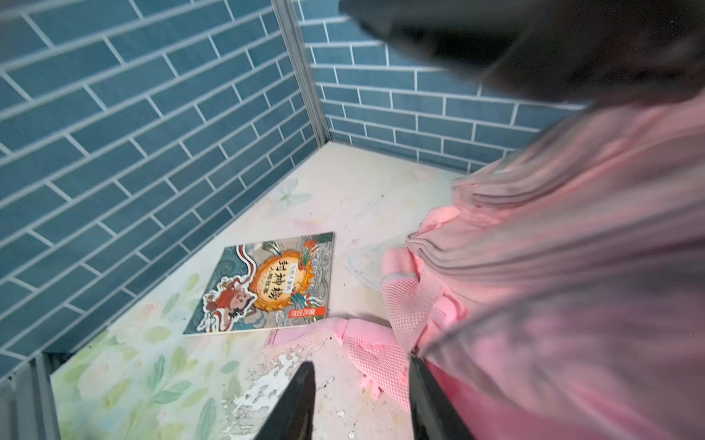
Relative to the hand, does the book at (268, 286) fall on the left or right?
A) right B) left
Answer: B)
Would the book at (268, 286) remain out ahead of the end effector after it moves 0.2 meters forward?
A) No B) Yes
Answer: B)
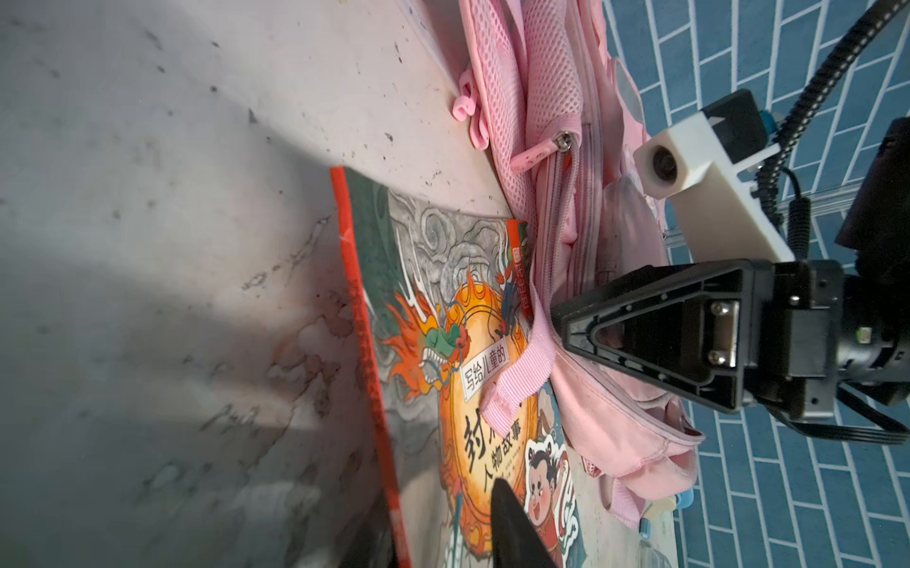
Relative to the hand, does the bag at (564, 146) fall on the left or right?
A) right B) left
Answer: A)
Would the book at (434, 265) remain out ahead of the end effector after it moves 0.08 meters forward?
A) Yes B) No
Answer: B)
